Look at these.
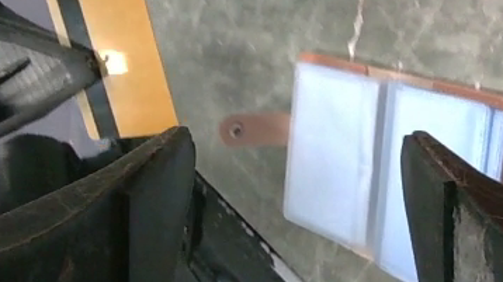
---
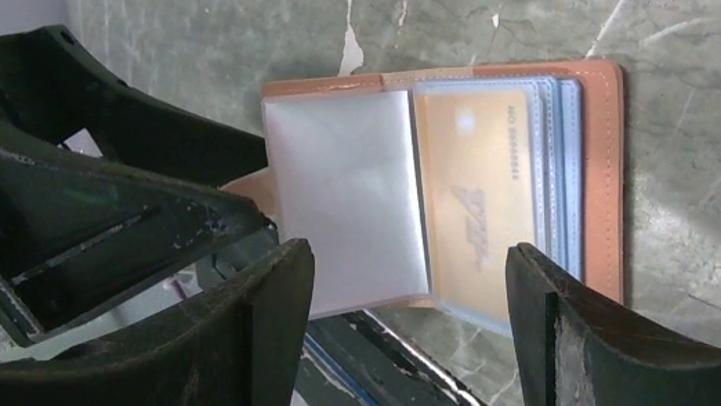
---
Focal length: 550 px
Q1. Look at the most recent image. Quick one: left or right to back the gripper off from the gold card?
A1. left

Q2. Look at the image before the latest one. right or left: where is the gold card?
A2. left

